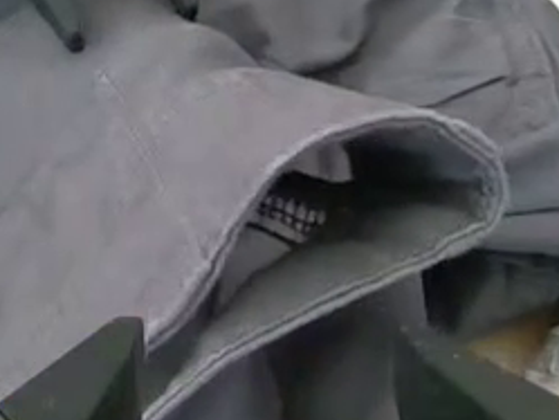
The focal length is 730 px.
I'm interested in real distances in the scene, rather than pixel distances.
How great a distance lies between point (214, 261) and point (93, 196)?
48 millimetres

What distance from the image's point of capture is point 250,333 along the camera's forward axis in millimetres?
132

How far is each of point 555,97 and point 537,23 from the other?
0.117 feet

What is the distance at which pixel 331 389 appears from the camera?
0.18m

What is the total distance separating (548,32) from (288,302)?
0.16m

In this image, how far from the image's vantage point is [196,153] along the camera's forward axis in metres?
0.15

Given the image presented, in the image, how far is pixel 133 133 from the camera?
0.17 metres

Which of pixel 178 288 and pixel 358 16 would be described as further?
pixel 358 16

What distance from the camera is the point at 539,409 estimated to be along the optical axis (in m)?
0.08

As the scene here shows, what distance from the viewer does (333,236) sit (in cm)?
15.5

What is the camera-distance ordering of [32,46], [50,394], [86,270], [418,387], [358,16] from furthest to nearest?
1. [358,16]
2. [32,46]
3. [86,270]
4. [418,387]
5. [50,394]

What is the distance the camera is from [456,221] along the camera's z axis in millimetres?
150

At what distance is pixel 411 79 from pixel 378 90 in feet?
0.04

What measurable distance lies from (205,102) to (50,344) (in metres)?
0.06

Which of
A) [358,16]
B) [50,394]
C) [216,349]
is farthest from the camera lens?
[358,16]

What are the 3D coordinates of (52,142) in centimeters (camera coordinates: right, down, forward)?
(-5.9, -1.7, 18.4)

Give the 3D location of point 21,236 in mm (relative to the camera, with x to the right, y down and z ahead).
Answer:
(-67, 7, 180)

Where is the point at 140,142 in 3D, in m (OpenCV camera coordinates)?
(-0.032, -0.015, 0.164)

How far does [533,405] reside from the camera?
81 millimetres

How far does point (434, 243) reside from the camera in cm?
14.7

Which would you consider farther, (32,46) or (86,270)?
(32,46)

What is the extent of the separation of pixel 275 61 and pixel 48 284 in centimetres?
11.2

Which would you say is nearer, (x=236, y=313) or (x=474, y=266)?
(x=236, y=313)
